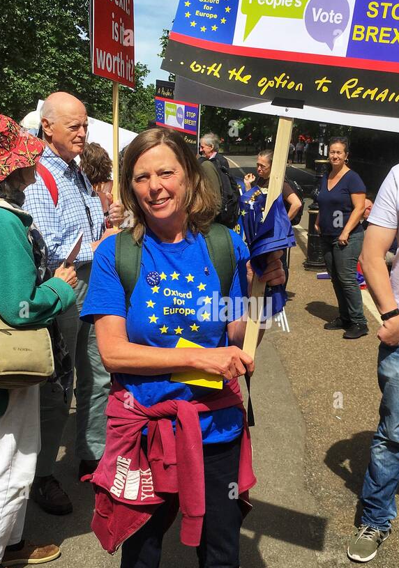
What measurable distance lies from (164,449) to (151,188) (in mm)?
866

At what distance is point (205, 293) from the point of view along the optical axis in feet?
6.92

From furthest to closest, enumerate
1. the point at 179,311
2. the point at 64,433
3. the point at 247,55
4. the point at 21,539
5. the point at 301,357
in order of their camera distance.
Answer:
1. the point at 301,357
2. the point at 64,433
3. the point at 21,539
4. the point at 247,55
5. the point at 179,311

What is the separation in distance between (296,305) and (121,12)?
471 centimetres

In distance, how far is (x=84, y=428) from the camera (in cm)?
381

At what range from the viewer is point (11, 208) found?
2.68 meters

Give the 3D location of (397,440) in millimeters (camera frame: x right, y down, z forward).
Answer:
(1021, 809, 3113)

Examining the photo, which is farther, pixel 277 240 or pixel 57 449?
pixel 57 449

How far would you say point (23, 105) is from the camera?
25066 mm

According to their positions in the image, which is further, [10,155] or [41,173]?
[41,173]

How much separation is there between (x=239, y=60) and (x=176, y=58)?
27cm

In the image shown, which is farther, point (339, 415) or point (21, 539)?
point (339, 415)

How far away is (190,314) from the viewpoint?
6.86 ft

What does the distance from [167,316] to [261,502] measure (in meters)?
2.01

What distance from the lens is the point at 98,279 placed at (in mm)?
2141

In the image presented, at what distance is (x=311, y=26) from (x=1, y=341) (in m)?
1.76

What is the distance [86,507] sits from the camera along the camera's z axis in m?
3.64

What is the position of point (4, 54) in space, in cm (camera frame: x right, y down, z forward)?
(-752, -885, 2564)

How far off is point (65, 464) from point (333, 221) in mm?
4261

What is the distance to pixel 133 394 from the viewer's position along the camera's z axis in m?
2.14

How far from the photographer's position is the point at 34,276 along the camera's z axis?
8.86 ft

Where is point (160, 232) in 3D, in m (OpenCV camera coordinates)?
(-0.13, -0.17, 2.18)

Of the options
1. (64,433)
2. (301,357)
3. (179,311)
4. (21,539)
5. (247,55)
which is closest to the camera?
(179,311)
